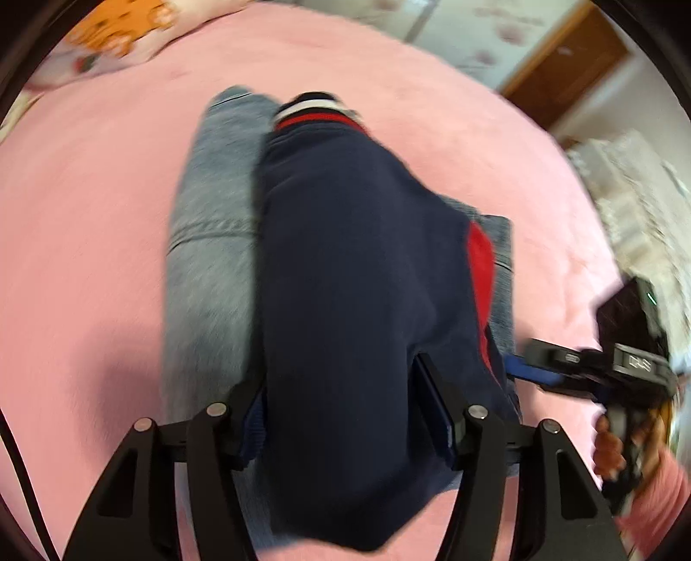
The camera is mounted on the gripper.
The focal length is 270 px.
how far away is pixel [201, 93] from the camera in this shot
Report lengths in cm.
approx. 22.3 cm
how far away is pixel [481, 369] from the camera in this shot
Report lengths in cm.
approx. 11.4 cm
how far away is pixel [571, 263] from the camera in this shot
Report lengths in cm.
approx. 33.7 cm
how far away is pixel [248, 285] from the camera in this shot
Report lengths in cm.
approx. 11.2 cm
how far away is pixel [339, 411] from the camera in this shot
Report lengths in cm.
approx. 7.4 cm
